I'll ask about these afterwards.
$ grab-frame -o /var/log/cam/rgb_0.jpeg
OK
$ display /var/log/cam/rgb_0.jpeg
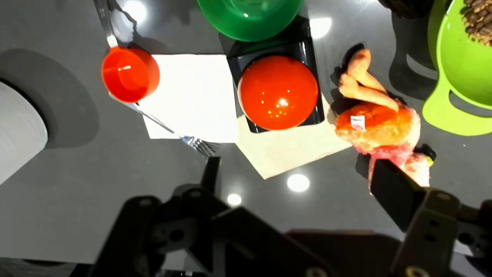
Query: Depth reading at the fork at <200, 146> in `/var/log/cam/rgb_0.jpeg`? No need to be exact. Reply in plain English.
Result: The depth of the fork at <200, 146> in `/var/log/cam/rgb_0.jpeg` is 50 cm.
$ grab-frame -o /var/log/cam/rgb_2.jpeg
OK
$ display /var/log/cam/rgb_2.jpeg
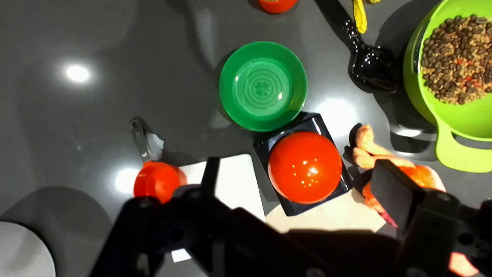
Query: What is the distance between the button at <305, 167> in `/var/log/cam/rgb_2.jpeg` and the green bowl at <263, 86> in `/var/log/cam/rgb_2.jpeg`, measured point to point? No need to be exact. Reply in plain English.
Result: In the real scene, the button at <305, 167> in `/var/log/cam/rgb_2.jpeg` and the green bowl at <263, 86> in `/var/log/cam/rgb_2.jpeg` are separated by 15 cm, point to point.
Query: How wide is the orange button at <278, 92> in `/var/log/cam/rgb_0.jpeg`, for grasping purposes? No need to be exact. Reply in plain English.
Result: The physical width of the orange button at <278, 92> in `/var/log/cam/rgb_0.jpeg` comes out to 9 cm.
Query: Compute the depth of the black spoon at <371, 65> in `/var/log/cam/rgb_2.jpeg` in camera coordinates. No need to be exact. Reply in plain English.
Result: Along the camera's viewing axis, the black spoon at <371, 65> in `/var/log/cam/rgb_2.jpeg` is 40 cm out.
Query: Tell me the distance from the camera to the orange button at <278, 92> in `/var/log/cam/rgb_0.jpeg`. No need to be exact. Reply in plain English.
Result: The depth of the orange button at <278, 92> in `/var/log/cam/rgb_0.jpeg` is 29 cm.
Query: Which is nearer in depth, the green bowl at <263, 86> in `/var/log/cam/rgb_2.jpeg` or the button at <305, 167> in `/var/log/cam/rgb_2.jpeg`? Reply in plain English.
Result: In the comparison between the green bowl at <263, 86> in `/var/log/cam/rgb_2.jpeg` and the button at <305, 167> in `/var/log/cam/rgb_2.jpeg`, the closer to the camera is the button.
